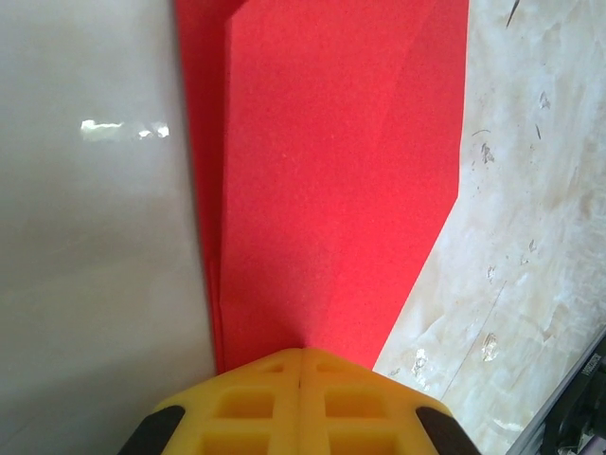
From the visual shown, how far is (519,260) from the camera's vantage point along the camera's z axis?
182 mm

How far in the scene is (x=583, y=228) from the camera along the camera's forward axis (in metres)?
0.249

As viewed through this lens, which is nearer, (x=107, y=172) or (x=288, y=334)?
(x=107, y=172)

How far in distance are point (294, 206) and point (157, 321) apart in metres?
0.037

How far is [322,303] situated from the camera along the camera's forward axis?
0.095 meters

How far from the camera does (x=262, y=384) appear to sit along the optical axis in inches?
2.81

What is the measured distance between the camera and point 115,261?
62mm

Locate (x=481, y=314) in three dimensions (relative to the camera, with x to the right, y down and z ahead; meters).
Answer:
(0.082, 0.037, 0.165)

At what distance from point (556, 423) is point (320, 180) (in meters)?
0.334

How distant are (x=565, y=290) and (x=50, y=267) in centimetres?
29.8

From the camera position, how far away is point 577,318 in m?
0.293

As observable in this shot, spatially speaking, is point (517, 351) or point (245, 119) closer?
point (245, 119)

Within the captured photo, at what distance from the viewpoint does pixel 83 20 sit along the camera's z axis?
0.170 feet

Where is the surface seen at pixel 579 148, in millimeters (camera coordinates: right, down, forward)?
(158, -46, 206)

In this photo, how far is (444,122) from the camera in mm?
114

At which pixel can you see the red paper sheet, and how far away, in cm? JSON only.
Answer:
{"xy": [332, 190], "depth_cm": 9.0}

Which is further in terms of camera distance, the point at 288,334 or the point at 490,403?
the point at 490,403

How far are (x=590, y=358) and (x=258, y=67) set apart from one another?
1.378 feet
